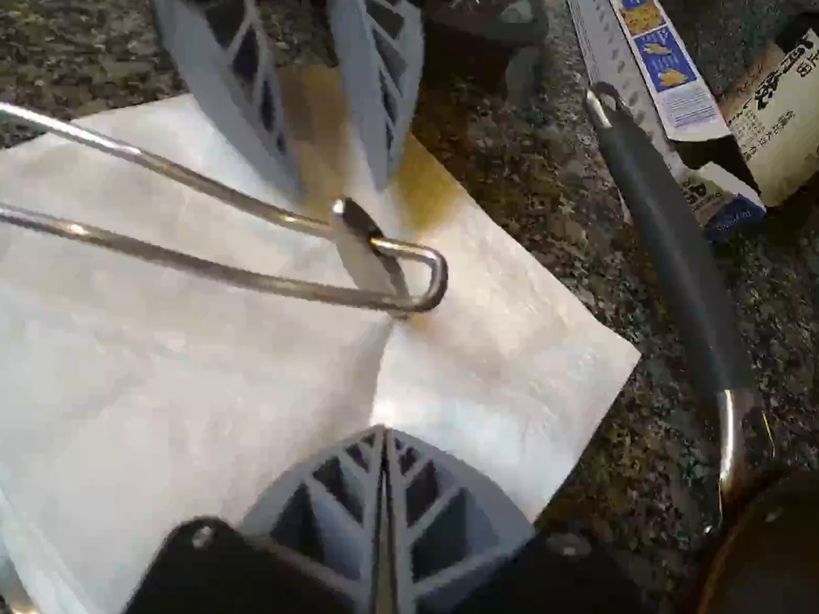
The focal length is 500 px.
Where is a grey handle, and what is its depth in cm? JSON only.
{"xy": [671, 235], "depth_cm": 19.5}
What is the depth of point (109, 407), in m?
0.106
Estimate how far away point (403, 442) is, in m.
0.106
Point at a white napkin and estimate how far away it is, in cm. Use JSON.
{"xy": [118, 395], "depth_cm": 10.9}
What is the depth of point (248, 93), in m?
0.132
